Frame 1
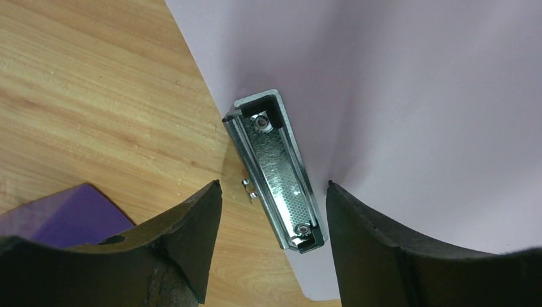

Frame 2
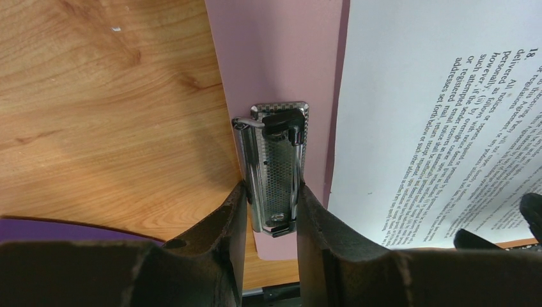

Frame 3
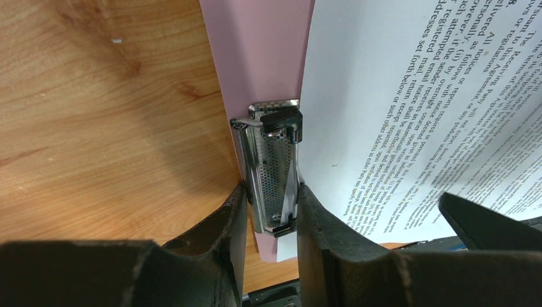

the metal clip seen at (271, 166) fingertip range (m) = 0.025
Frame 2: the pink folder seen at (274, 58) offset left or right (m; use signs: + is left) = -0.001
